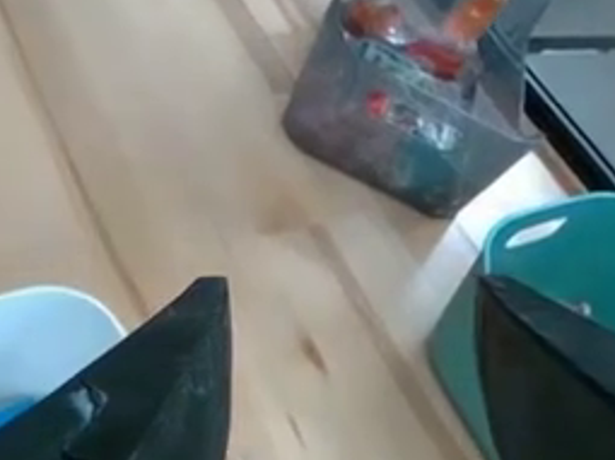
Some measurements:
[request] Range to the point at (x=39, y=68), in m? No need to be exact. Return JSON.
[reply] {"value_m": 0.42}
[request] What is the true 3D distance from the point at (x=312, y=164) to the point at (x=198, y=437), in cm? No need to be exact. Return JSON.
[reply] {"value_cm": 38}
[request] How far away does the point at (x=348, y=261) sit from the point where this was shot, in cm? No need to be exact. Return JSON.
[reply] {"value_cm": 42}
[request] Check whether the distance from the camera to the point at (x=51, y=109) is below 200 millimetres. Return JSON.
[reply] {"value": false}
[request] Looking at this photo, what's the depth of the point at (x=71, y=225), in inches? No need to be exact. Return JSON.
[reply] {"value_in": 14}
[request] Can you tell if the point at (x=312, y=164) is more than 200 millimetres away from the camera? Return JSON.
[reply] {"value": true}
